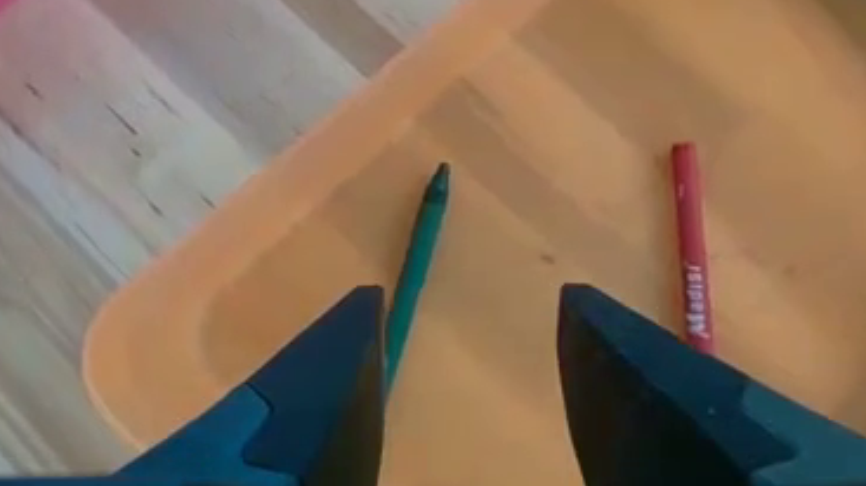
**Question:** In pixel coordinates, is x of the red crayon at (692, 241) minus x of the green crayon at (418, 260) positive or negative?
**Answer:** positive

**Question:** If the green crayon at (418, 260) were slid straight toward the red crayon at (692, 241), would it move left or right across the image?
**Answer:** right

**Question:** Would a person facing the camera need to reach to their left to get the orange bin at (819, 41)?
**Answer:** yes

